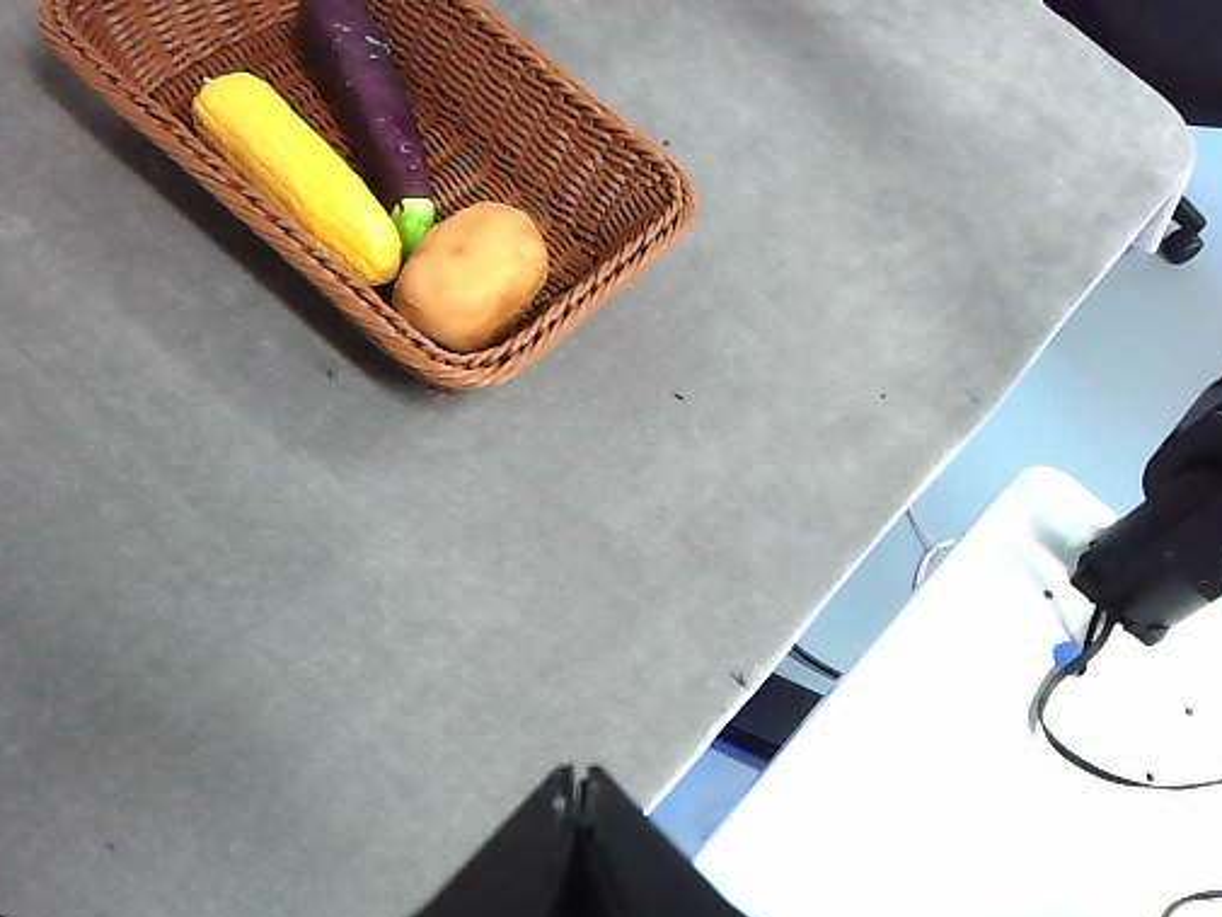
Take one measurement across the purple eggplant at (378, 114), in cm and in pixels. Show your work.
Real span ~ 3.8 cm
Endpoints: (346, 131), (408, 99)
Span in pixels = sqrt((408 - 346)**2 + (131 - 99)**2) = 70 px
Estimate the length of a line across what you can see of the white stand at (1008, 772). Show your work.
Real span ~ 18.6 cm
Endpoints: (862, 655), (1170, 902)
Span in pixels = sqrt((1170 - 862)**2 + (902 - 655)**2) = 395 px
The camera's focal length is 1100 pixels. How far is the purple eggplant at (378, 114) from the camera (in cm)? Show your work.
Depth = focal length * real span / span in pixels = 1100 * 3.8 / 70 = 59.7 cm
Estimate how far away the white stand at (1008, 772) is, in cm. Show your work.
Depth = focal length * real span / span in pixels = 1100 * 18.6 / 395 = 51.8 cm
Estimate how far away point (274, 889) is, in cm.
43.0
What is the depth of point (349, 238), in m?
0.541
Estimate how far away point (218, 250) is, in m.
0.553
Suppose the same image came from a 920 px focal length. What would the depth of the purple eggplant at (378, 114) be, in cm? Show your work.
Depth = focal length * real span / span in pixels = 920 * 3.8 / 70 = 49.9 cm
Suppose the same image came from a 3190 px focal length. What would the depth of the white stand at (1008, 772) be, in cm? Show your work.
Depth = focal length * real span / span in pixels = 3190 * 18.6 / 395 = 150.2 cm
